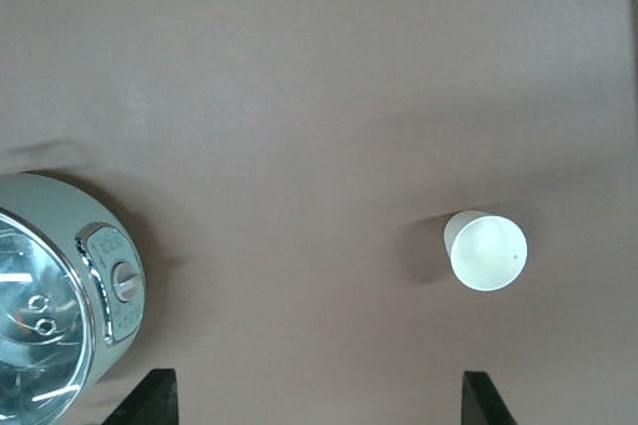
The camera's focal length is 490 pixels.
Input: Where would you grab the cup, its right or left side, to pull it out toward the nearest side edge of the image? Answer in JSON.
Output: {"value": "right"}
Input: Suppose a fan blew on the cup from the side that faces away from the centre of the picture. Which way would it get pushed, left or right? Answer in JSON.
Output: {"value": "left"}
